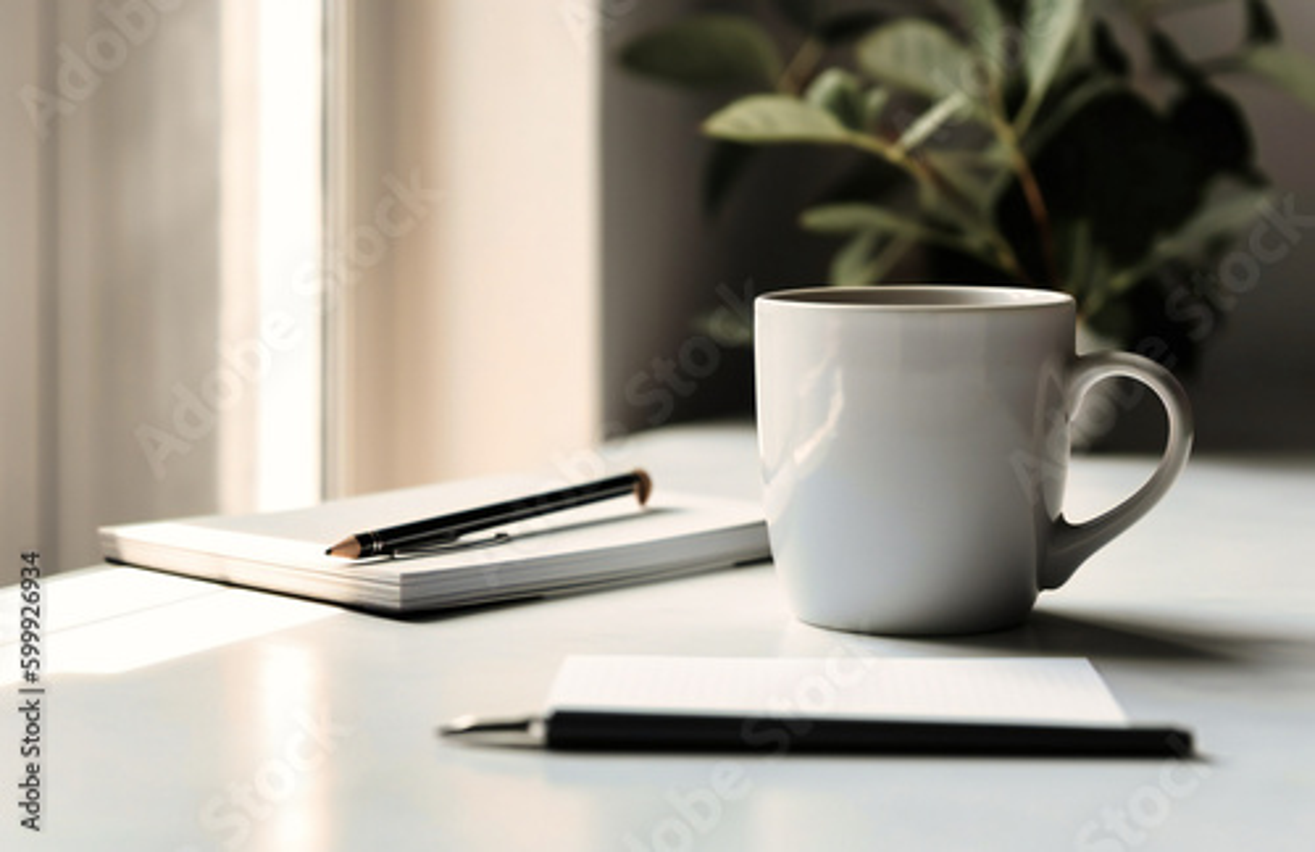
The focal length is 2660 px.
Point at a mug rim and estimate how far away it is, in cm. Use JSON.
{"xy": [919, 298], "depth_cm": 69.5}
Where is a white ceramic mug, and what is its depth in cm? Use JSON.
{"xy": [929, 450], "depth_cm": 63.6}
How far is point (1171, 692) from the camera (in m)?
0.62
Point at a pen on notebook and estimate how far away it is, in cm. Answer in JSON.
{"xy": [813, 737], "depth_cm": 57.2}
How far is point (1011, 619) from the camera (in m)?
0.66
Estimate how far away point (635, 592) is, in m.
0.72
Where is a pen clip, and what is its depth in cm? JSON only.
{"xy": [448, 545], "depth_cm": 71.7}
